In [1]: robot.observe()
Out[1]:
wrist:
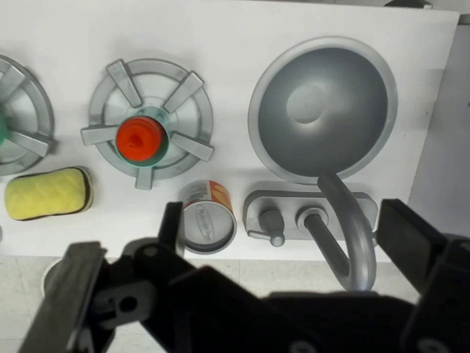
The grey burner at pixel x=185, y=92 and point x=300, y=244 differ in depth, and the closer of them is the grey burner at pixel x=185, y=92.
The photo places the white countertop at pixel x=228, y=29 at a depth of 385 mm.
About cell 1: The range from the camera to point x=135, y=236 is 464 mm.
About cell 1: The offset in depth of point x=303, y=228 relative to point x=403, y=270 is 297 mm.
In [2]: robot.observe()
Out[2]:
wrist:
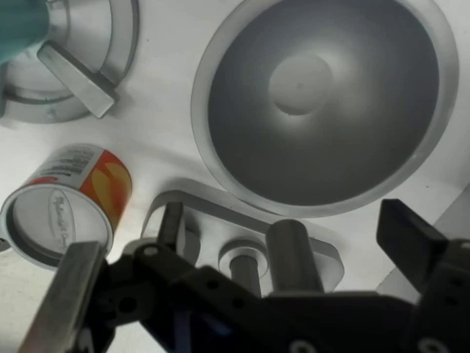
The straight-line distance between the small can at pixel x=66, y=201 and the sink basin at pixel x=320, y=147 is 178 mm.
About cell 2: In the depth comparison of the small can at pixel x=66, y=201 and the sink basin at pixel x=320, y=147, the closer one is the small can.
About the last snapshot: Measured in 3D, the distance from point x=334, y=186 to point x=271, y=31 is 119 mm.
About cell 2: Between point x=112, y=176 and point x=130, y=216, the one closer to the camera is point x=112, y=176.
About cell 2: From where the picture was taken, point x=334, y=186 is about 271 mm away.
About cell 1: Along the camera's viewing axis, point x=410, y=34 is 402 mm out.
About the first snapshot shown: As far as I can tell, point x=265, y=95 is 412 mm from the camera.
